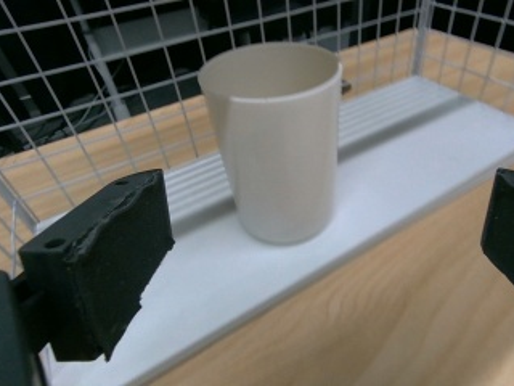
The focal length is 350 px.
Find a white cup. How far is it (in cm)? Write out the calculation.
Position in the image: (269, 82)
Edge pixels: (260, 43), (316, 232)
Size in the image = sqrt((316 - 260)^2 + (232 - 43)^2) = 197 px
Physical size: about 11.7 cm
Depth = focal length * physical size / size in the image = 350 * 11.7 / 197 = 20.8 cm
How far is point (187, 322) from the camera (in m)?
0.186
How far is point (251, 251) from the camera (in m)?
0.219
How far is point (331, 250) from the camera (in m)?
0.217
